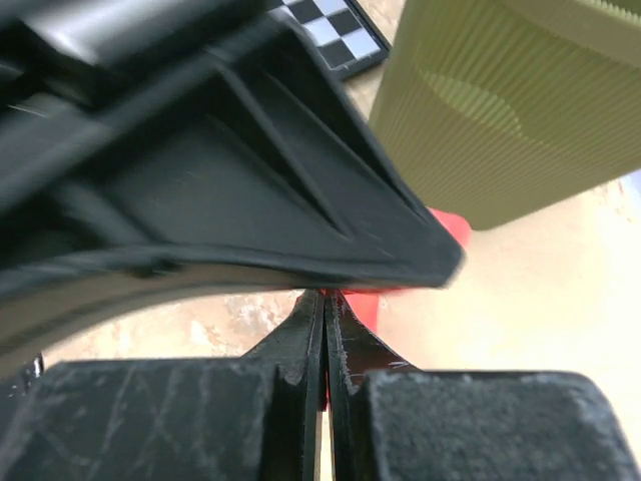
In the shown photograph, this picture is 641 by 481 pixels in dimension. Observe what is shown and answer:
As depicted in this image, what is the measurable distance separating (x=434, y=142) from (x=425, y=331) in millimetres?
207

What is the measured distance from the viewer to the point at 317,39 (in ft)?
1.56

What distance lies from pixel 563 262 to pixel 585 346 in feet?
0.33

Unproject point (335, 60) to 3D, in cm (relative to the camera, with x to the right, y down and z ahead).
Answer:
(0.8, -22.4, 47.2)

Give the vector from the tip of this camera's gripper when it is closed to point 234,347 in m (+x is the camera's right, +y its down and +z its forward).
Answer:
(-0.092, 0.082, 0.241)

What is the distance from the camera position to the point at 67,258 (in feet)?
0.20

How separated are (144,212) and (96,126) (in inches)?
0.73

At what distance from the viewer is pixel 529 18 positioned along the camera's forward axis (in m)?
0.18

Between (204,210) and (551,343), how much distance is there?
0.47m

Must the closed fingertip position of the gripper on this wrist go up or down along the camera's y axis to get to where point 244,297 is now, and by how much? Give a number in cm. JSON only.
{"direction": "down", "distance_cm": 3.4}

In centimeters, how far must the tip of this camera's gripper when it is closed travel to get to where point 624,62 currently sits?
17.9

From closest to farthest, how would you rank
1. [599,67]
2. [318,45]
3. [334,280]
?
[334,280] → [599,67] → [318,45]

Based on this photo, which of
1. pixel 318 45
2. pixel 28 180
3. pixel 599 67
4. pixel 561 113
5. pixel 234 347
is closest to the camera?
pixel 28 180

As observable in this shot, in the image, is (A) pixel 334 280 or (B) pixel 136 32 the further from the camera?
(A) pixel 334 280

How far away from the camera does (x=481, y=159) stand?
1.014 ft

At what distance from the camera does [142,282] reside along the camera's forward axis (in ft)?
0.25

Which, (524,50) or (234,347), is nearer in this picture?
(524,50)

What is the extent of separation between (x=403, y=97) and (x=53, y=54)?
0.912 ft

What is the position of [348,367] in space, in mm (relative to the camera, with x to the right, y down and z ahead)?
(4, 23, 75)

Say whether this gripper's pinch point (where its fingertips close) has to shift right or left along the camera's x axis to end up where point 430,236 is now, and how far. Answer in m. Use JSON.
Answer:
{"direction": "right", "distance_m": 0.029}

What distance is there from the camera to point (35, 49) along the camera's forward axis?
63 millimetres

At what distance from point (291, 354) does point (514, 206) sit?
0.36 metres

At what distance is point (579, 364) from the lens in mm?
442

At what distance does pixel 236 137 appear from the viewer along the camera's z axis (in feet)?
0.30

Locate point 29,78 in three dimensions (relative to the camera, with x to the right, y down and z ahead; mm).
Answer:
(-52, -29, 68)

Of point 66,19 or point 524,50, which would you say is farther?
point 524,50

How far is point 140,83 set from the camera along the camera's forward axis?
0.237 ft
